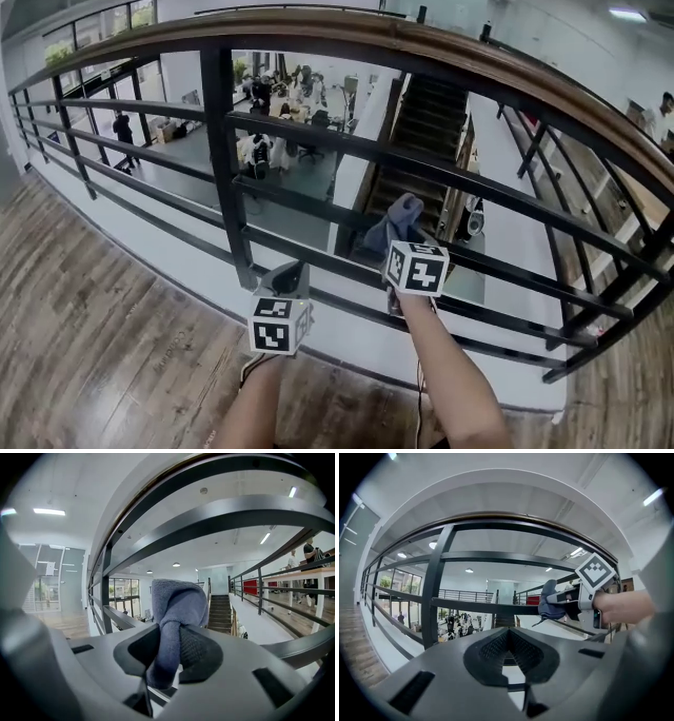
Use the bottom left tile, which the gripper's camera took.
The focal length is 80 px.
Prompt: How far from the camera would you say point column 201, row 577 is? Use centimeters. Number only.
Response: 745.4

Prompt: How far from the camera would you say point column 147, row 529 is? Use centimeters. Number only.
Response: 354.8

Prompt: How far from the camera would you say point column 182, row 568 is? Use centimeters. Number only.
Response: 708.4

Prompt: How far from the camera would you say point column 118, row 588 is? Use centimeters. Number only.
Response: 684.6

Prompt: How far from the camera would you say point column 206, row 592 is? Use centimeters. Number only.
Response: 451.4

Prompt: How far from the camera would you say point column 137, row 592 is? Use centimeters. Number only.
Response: 845.1

